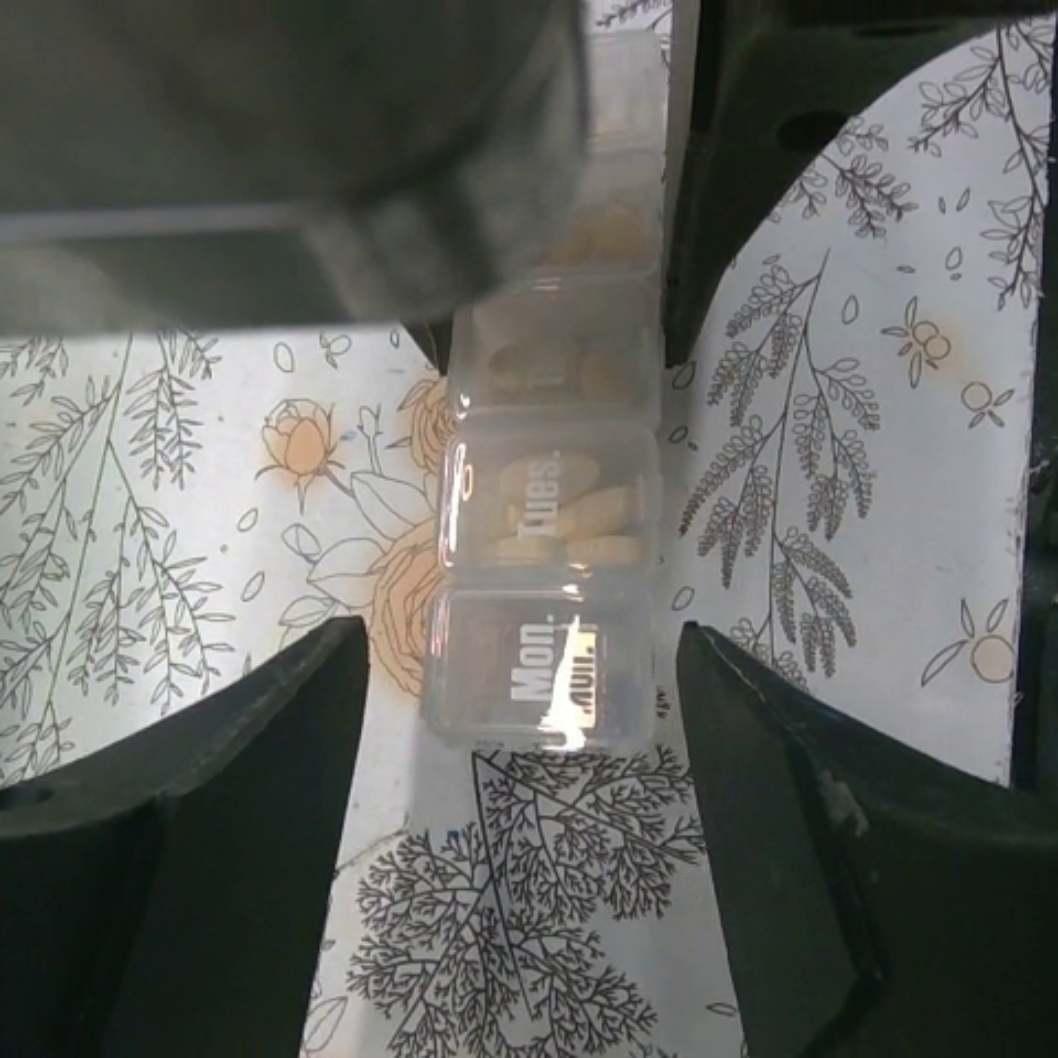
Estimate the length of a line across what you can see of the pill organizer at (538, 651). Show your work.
Real size ≈ 4.2 cm
Opposite edges: (449, 388), (659, 393)
Apparent size = √((659 - 449)² + (393 - 388)²) = 210 px
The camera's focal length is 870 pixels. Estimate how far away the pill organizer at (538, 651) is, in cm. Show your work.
Depth = focal length × real size / apparent size = 870 × 4.2 / 210 = 17.4 cm
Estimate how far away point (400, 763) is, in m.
0.175
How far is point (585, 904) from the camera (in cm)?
16.3
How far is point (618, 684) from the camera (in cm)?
15.7
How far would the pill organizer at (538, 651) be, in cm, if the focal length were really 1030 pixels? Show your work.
Depth = focal length × real size / apparent size = 1030 × 4.2 / 210 = 20.6 cm
